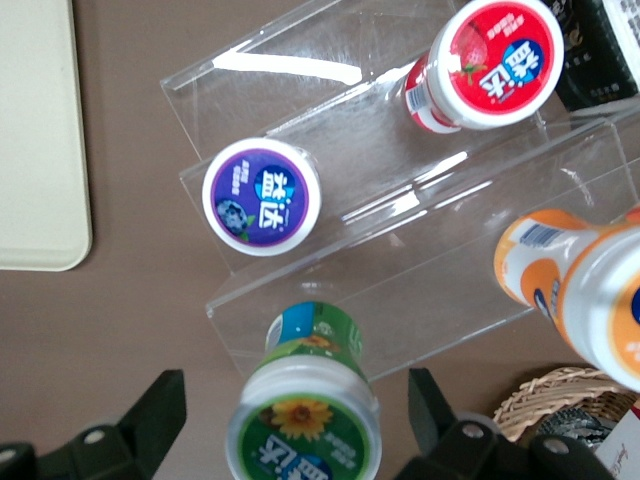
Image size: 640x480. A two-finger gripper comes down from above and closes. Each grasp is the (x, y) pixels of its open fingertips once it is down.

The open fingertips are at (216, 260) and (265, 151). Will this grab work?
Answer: No

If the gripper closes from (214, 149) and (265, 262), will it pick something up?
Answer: Yes

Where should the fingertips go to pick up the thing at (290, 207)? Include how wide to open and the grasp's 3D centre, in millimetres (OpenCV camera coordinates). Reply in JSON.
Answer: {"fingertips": [[198, 228], [352, 168]], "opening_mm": 89, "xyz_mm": [-27, -22, 205]}

